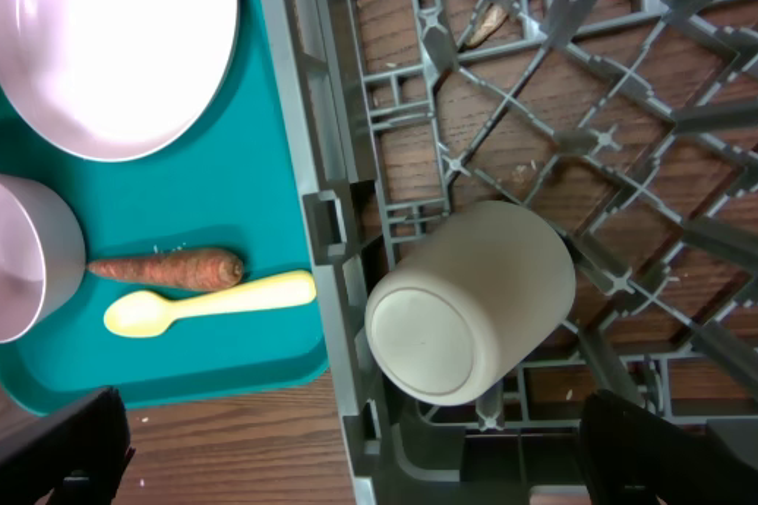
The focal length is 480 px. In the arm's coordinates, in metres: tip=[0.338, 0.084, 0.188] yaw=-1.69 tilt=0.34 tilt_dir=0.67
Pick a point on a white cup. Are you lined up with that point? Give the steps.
White cup: at (470, 300)
Going straight down, the gripper lands at: (407, 292)
Gap right in the image ≈ 0.022 m
Gap up in the image ≈ 0.001 m
Image right, in the arm's axes = (cos(yaw), sin(yaw)) = (cos(-1.69), sin(-1.69)) = (-0.119, -0.993)
Image up, in the arm's axes = (-sin(yaw), cos(yaw)) = (0.993, -0.119)
Move = gap right × image right + gap up × image up = 0.022 × (-0.119, -0.993) + 0.001 × (0.993, -0.119) = (-0.002, -0.022) m
New position = tip + move = (0.338, 0.084) + (-0.002, -0.022) = (0.336, 0.062) m
Distance to move = √((-0.002)² + (-0.022)²) = 0.022 m
Lined up (within 0.02 m)? 0.022 ≥ 0.02, so no
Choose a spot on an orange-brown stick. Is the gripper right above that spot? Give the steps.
Orange-brown stick: at (201, 270)
Going straight down, the gripper lands at: (407, 292)
Gap right in the image ≈ -0.139 m
Gap up in the image ≈ -0.023 m (measured in the arm's xy plane; from this camera angle, the point appears above the landing spot)
Image right, in the arm's axes = (cos(yaw), sin(yaw)) = (cos(-1.69), sin(-1.69)) = (-0.119, -0.993)
Image up, in the arm's axes = (-sin(yaw), cos(yaw)) = (0.993, -0.119)
Move = gap right × image right + gap up × image up = -0.139 × (-0.119, -0.993) + (-0.023) × (0.993, -0.119) = (-0.006, 0.141) m
New position = tip + move = (0.338, 0.084) + (-0.006, 0.141) = (0.332, 0.225) m
Distance to move = √((-0.006)² + 0.141²) = 0.141 m
Lined up (within 0.02 m)? 0.141 ≥ 0.02, so no
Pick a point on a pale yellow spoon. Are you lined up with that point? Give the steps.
Pale yellow spoon: at (142, 313)
Going straight down, the gripper lands at: (407, 292)
Gap right in the image ≈ -0.195 m
Gap up in the image ≈ -0.061 m
Image right, in the arm's axes = (cos(yaw), sin(yaw)) = (cos(-1.69), sin(-1.69)) = (-0.119, -0.993)
Image up, in the arm's axes = (-sin(yaw), cos(yaw)) = (0.993, -0.119)
Move = gap right × image right + gap up × image up = -0.195 × (-0.119, -0.993) + (-0.061) × (0.993, -0.119) = (-0.037, 0.201) m
New position = tip + move = (0.338, 0.084) + (-0.037, 0.201) = (0.301, 0.285) m
Distance to move = √((-0.037)² + 0.201²) = 0.204 m
Lined up (within 0.02 m)? 0.204 ≥ 0.02, so no
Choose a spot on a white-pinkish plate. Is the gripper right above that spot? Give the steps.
White-pinkish plate: at (110, 46)
Going straight down, the gripper lands at: (407, 292)
Gap right in the image ≈ -0.211 m
Gap up in the image ≈ 0.117 m
Image right, in the arm's axes = (cos(yaw), sin(yaw)) = (cos(-1.69), sin(-1.69)) = (-0.119, -0.993)
Image up, in the arm's axes = (-sin(yaw), cos(yaw)) = (0.993, -0.119)
Move = gap right × image right + gap up × image up = -0.211 × (-0.119, -0.993) + 0.117 × (0.993, -0.119) = (0.141, 0.196) m
New position = tip + move = (0.338, 0.084) + (0.141, 0.196) = (0.479, 0.280) m
Distance to move = √(0.141² + 0.196²) = 0.241 m
Lined up (within 0.02 m)? 0.241 ≥ 0.02, so no
